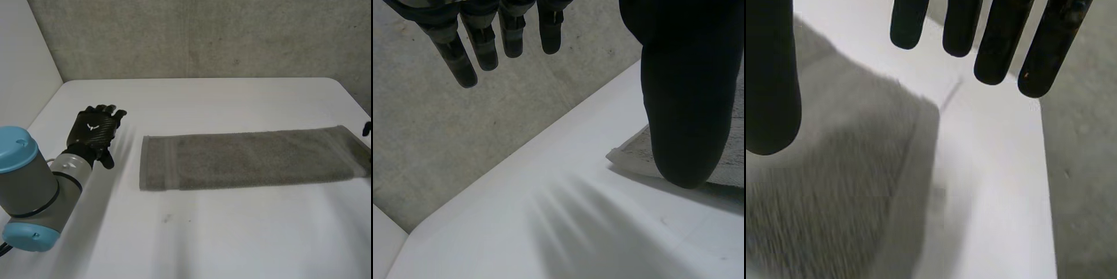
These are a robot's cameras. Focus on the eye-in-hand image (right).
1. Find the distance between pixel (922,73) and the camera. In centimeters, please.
About 39.6 centimeters.
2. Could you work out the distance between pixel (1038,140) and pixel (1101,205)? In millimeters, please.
340 millimeters or so.
